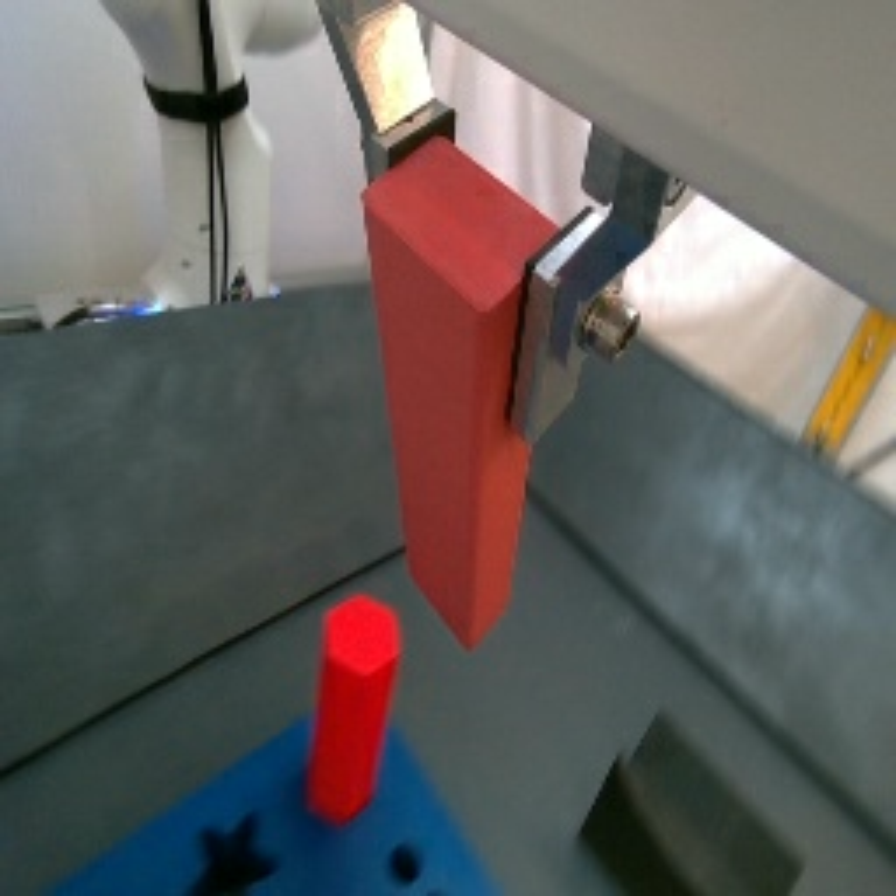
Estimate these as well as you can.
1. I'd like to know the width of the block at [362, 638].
3.7 centimeters
